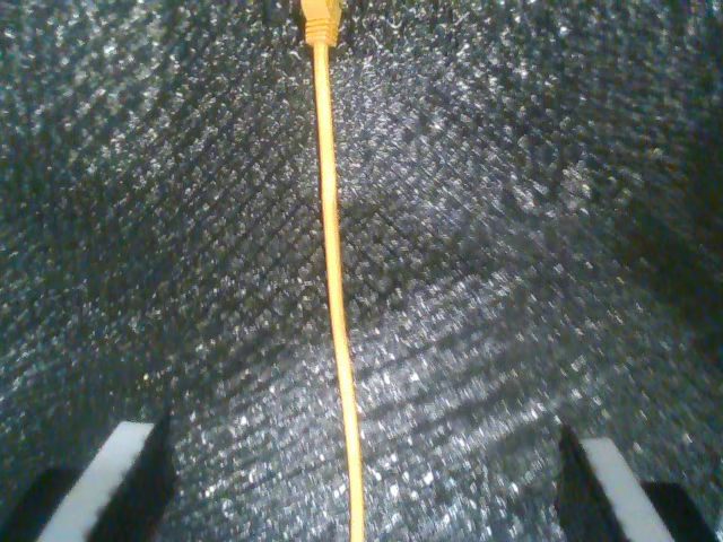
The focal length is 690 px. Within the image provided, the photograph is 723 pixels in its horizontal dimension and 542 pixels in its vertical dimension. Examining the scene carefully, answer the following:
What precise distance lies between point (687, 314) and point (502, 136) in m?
0.121

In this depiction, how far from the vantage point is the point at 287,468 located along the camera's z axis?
1.023ft

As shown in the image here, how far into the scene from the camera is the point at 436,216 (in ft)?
0.991

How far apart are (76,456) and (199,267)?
0.326 feet

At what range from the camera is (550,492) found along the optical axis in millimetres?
326

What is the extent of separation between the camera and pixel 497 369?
0.314 metres

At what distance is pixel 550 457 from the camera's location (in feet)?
1.059

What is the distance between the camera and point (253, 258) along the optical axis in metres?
0.296

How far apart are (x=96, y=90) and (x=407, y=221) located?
0.138m

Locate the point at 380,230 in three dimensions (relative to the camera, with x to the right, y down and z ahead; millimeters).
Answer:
(5, -17, 300)

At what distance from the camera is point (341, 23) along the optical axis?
28.4 cm

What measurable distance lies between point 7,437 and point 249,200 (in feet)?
0.479

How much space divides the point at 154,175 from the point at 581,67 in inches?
7.33

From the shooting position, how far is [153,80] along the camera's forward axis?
0.917 feet

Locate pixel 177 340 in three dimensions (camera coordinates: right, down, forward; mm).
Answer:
(-83, 31, 298)

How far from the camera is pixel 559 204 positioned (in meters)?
0.307

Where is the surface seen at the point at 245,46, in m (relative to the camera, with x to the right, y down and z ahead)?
(-0.050, -0.090, 0.282)
